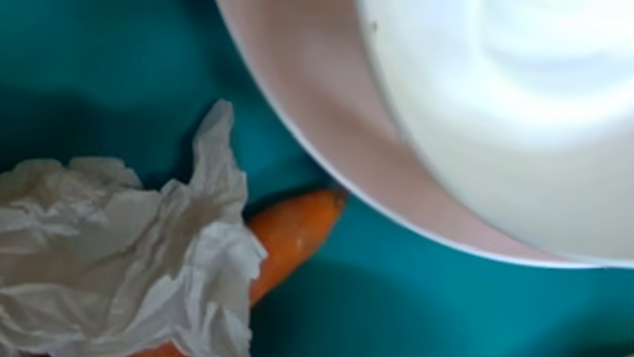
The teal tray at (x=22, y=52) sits 12.9 cm from the camera.
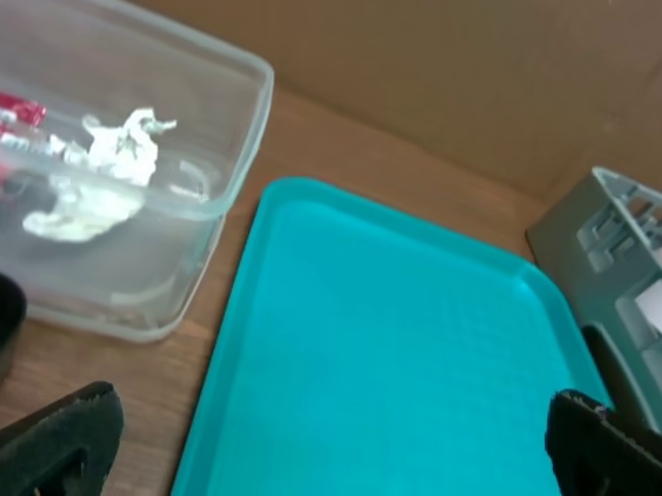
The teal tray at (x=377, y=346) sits 31.5 cm from the camera.
